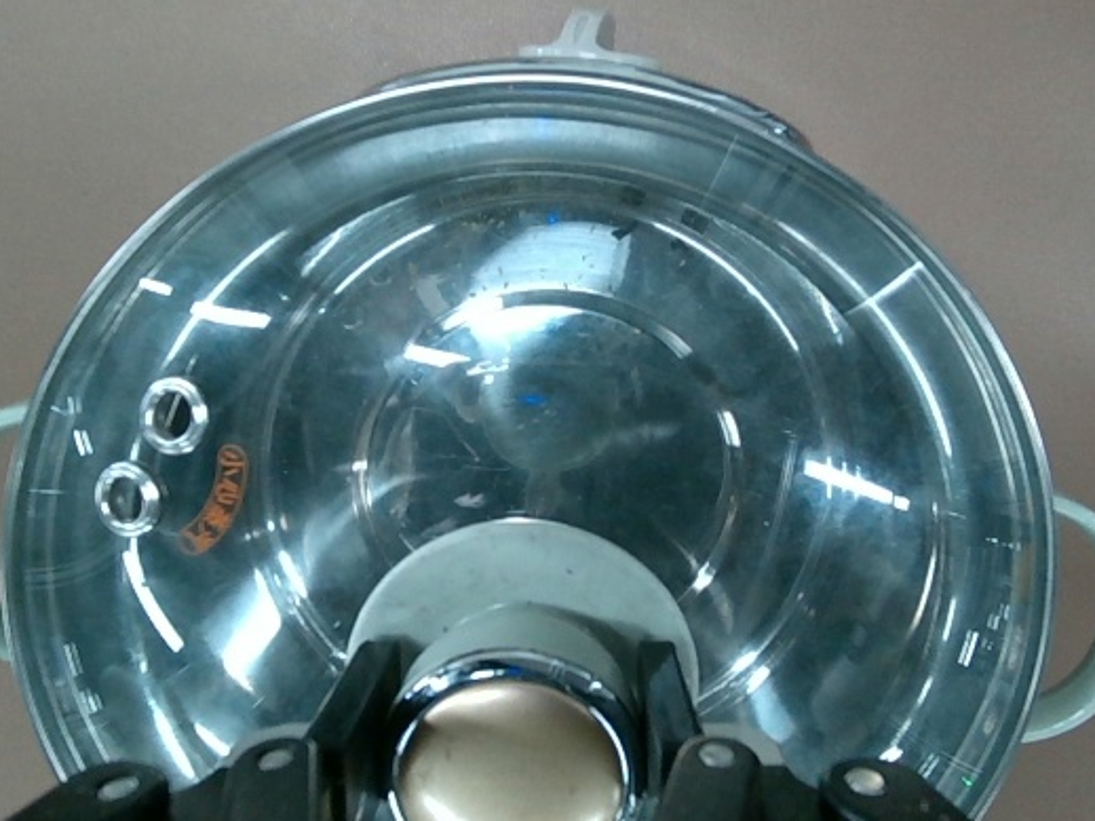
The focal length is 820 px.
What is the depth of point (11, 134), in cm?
29.8
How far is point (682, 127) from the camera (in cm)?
16.7
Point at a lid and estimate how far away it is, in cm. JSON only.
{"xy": [520, 387], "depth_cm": 20.3}
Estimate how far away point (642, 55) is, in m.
0.294
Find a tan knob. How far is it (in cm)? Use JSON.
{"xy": [513, 777], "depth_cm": 13.1}
